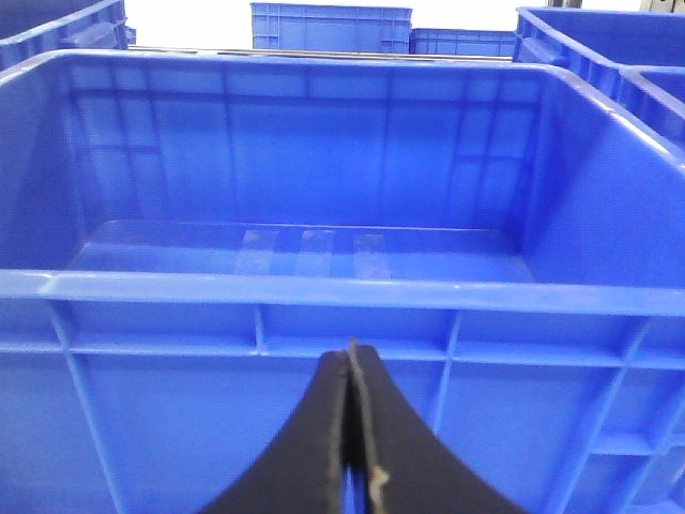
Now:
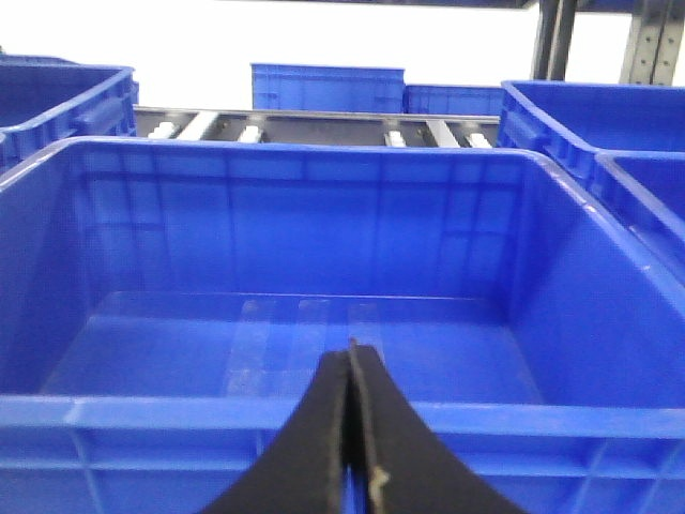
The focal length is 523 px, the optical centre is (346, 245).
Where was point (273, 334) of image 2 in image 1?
[276, 262]
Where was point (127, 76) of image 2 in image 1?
[120, 2]
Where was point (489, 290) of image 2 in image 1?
[501, 221]
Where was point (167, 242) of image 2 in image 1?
[163, 167]
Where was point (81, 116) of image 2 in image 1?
[71, 37]
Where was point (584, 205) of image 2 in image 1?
[611, 112]
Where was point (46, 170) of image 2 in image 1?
[31, 81]
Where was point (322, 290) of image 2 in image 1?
[327, 221]
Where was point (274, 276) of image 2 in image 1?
[276, 205]
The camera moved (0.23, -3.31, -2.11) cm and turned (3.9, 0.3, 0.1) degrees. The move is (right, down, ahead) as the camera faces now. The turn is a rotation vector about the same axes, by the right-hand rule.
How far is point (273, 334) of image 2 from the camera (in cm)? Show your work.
Same point in image 1: (276, 262)
Lens distortion: small
With the camera's turn undone = (276, 262) rotated by (-3.9, -0.3, -0.1) degrees = (273, 298)
Disparity in y = 298 - 334 = -36 px
Pixels from centre = 298 - 245 = 53 px
Depth = (focal length * move down - pixels from centre * move ahead) / disparity = (523 * (-3.31) - 53 * (-2.11)) / (-36) = (-1731.13 - (-111.83)) / (-36) = -1619.3 / (-36) = 45.0 cm
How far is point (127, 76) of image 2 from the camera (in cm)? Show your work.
Same point in image 1: (120, 2)
Lens distortion: small
With the camera's turn undone = (120, 2) rotated by (-3.9, -0.3, -0.1) degrees = (123, 44)
Disparity in y = 44 - 76 = -32 px
Pixels from centre = 44 - 245 = -201 px
Depth = (focal length * move down - pixels from centre * move ahead) / disparity = (523 * (-3.31) - (-201) * (-2.11)) / (-32) = (-1731.13 - 424.11) / (-32) = -2155.24 / (-32) = 67.4 cm
